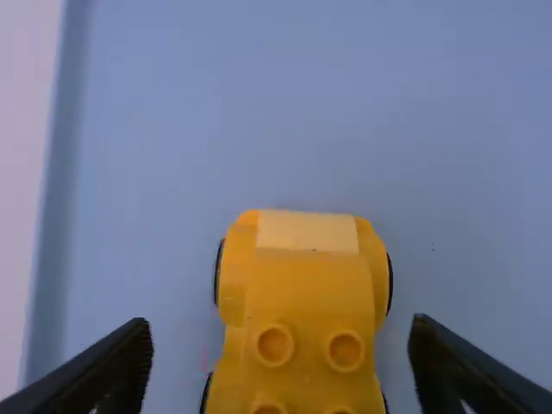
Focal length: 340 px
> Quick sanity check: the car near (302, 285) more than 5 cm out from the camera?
yes
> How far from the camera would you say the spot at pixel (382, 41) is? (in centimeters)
16.1
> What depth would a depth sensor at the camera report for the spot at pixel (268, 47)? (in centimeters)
16.2
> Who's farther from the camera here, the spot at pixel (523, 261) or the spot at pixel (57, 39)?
spot at pixel (57, 39)
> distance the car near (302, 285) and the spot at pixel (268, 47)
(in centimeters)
12.4
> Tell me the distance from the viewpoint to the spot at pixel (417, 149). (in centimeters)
14.9
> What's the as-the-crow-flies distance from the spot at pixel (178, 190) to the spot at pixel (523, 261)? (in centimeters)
14.7
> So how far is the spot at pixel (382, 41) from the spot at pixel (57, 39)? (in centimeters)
16.6
